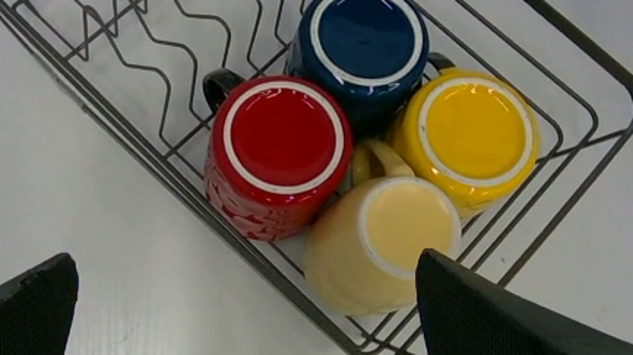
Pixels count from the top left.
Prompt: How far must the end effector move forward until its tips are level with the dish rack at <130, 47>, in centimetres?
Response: 29.2 cm

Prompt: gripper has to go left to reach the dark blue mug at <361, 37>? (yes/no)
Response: No

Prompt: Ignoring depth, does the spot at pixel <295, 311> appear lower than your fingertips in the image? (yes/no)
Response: Yes

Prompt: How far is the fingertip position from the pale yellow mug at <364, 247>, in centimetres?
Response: 16.2 cm

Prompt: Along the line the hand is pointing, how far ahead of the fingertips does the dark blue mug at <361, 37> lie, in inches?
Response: 8.6 in

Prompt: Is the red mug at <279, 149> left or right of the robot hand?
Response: Right

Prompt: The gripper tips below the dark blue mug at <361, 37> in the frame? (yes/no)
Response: Yes

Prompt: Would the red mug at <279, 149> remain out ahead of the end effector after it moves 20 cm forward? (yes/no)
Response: No

